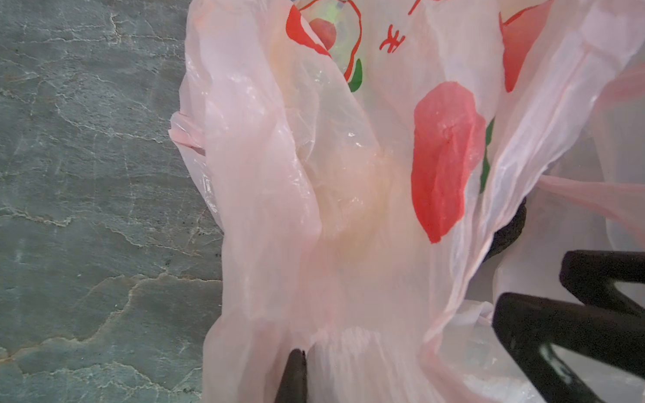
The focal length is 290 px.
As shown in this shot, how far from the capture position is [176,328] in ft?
0.542

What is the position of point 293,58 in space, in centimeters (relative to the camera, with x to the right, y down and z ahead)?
(-1.5, -6.5, 14.3)

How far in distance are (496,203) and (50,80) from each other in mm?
243

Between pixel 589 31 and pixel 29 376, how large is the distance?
10.23 inches

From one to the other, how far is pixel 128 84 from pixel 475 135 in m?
0.205

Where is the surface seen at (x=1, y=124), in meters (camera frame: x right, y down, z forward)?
(-0.184, -0.041, 0.158)

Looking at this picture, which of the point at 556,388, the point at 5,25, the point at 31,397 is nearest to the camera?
the point at 556,388

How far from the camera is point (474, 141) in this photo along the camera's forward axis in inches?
3.48

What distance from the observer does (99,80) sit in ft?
0.592

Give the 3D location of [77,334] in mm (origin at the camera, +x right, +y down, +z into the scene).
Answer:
(-132, 67, 149)

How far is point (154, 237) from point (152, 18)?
0.145 metres

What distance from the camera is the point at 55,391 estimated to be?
14.1 centimetres

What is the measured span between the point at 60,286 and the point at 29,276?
16 mm

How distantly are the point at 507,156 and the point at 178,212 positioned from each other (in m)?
0.172

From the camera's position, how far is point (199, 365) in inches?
6.52

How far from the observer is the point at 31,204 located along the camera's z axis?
155mm

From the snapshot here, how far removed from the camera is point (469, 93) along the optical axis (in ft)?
0.306

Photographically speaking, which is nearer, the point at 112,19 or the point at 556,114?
the point at 556,114

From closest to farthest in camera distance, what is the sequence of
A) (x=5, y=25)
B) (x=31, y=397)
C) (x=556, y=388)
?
(x=556, y=388), (x=31, y=397), (x=5, y=25)

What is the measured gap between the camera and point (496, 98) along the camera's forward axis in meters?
0.089

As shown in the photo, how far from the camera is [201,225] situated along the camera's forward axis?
0.598 ft

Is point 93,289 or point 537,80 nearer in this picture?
point 537,80

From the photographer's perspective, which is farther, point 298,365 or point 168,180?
point 168,180
